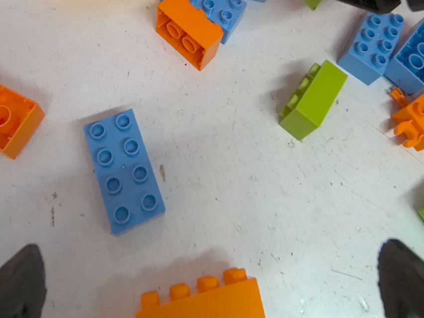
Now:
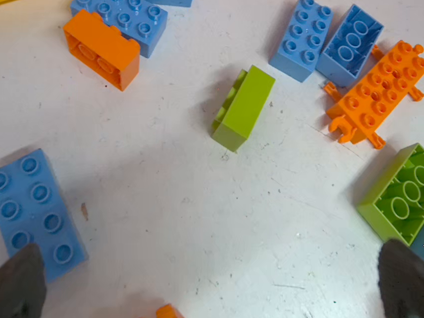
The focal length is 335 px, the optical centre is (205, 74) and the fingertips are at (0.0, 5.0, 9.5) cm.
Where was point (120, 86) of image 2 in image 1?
[198, 66]
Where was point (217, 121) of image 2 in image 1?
[289, 107]
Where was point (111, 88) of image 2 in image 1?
[189, 67]
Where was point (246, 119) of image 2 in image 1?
[318, 108]
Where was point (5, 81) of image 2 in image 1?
[100, 48]
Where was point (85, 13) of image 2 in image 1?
out of view
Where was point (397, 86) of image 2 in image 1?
out of view
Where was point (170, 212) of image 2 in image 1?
[238, 186]
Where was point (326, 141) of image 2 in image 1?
[390, 144]
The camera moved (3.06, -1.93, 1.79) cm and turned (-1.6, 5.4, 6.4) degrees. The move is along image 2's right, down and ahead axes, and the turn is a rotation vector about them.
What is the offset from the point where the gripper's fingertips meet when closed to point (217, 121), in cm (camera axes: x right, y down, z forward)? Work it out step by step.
Same point in image 1: (289, 107)
Lens distortion: small
With the camera's turn undone = (289, 107) rotated by (1.6, -5.4, -6.4) degrees = (259, 89)
Parallax in x = 259 - 217 = 42 px
Pixels from centre = 259 - 205 = 54 px
Depth = (focal length * move right - pixels from centre * move ahead) / parallax = (335 * 3.06 - 54 * 1.79) / 42 = (1025.1 - 96.66) / 42 = 928.44 / 42 = 22.1 cm
Right of the camera ≈ 0.8 cm
Down from the camera ≈ 2.9 cm
From the fingertips = (right, down, depth) - fingertips = (0.8, 2.9, 22.1) - (0.0, 5.0, 9.5) = (0.8, -2.1, 12.6) cm
Between the fingers? no
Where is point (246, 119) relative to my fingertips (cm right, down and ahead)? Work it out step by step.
Same point in image 1: (318, 108)
Lens distortion: small
With the camera's turn undone = (318, 108) rotated by (1.6, -5.4, -6.4) degrees = (286, 87)
Parallax in x = 286 - 246 = 40 px
Pixels from centre = 286 - 205 = 81 px
Depth = (focal length * move right - pixels from centre * move ahead) / parallax = (335 * 3.06 - 81 * 1.79) / 40 = (1025.1 - 144.99) / 40 = 880.11 / 40 = 22.0 cm
Right of the camera ≈ 2.8 cm
Down from the camera ≈ 2.7 cm
From the fingertips = (right, down, depth) - fingertips = (2.8, 2.7, 22.0) - (0.0, 5.0, 9.5) = (2.8, -2.3, 12.5) cm
Between the fingers? no
